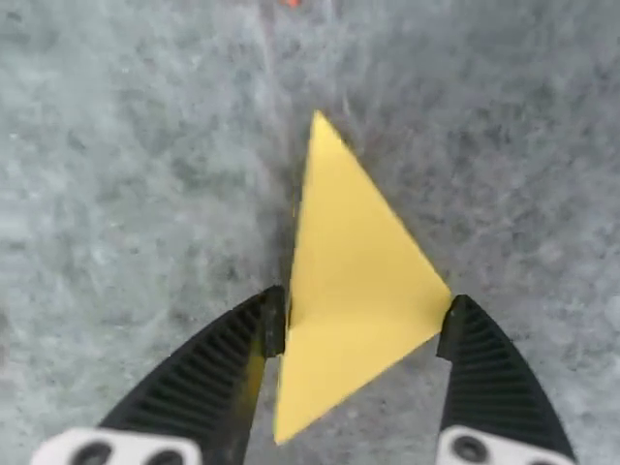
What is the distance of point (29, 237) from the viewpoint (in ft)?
0.398

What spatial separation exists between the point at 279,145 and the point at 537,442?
84 millimetres

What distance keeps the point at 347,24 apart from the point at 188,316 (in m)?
0.090

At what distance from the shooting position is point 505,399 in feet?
0.283

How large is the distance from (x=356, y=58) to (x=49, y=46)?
0.241 ft

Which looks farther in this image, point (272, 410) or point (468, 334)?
point (272, 410)

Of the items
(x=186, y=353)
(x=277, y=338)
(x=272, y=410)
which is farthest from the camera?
(x=272, y=410)

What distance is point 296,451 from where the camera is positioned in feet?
0.482

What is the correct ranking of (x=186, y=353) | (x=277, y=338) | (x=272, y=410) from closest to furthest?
(x=186, y=353), (x=277, y=338), (x=272, y=410)

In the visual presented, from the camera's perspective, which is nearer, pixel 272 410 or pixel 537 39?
pixel 537 39

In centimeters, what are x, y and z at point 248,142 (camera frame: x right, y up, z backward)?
(-1.8, 2.3, -11.2)

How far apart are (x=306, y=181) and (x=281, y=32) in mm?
35

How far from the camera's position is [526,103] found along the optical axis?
109mm

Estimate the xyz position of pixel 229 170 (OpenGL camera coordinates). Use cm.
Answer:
(-2.4, 1.6, -11.5)

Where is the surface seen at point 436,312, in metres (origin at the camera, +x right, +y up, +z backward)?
(0.032, -0.022, -0.118)

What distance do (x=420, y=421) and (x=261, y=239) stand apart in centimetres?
8.1

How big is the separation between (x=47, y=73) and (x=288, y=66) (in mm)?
59

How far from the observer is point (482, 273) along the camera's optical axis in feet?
0.413

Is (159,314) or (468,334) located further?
(159,314)

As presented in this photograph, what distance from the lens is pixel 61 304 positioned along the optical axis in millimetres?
128

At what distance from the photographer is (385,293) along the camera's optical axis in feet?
0.380

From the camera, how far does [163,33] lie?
10.3cm

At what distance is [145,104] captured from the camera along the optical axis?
0.109m
